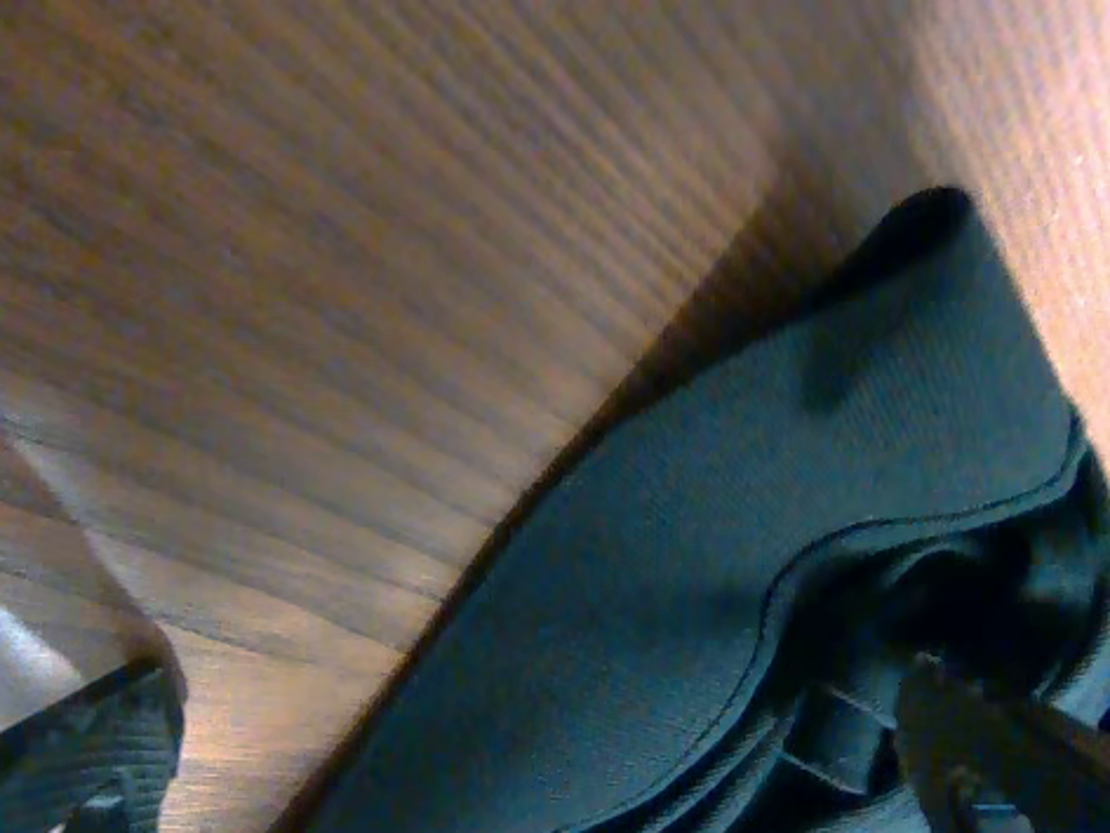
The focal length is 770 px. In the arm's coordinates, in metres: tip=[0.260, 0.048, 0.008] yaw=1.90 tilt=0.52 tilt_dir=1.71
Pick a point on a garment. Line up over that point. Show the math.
Garment: pixel (838, 518)
Where the gripper would land: (450, 577)
Gap right in the picture ≈ 0.067 m
Gap up in the picture ≈ -0.005 m (as if seen from straight overhead; perspective puts the point's pixel above the landing spot)
Picture right, in the arm's axes = (cos(yaw), sin(yaw)) = (cos(1.90), sin(1.90)) = (-0.323, 0.946)
Picture up, in the arm's axes = (-sin(yaw), cos(yaw)) = (-0.946, -0.323)
Move = gap right · picture right + gap up · picture up = 0.067 · (-0.323, 0.946) + (-0.005) · (-0.946, -0.323) = (-0.017, 0.065) m
New position = tip + move = (0.260, 0.048) + (-0.017, 0.065) = (0.243, 0.113) m
Distance to move = √((-0.017)² + 0.065²) = 0.067 m
Already lined up (within 0.02 m)? 0.067 ≥ 0.02, so no
